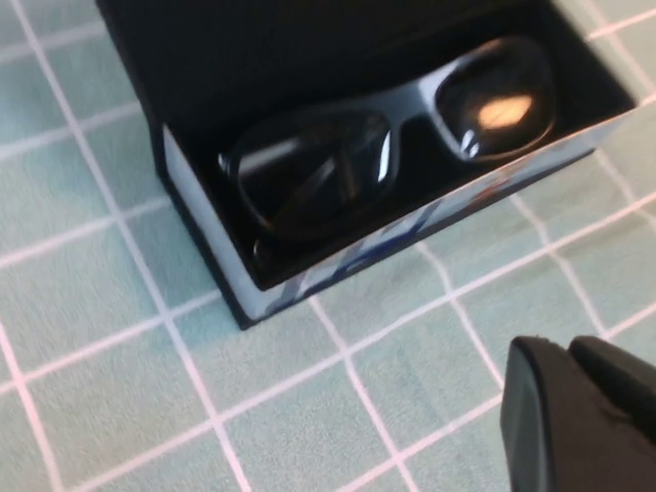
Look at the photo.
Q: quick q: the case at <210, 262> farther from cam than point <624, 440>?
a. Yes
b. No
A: a
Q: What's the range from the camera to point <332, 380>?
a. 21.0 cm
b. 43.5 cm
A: a
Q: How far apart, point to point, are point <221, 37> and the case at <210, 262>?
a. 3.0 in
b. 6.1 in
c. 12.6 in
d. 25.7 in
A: a
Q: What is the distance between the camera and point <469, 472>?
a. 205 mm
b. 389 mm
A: a
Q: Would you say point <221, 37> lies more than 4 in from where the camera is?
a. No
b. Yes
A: b
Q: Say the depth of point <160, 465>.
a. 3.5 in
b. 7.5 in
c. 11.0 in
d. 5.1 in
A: b
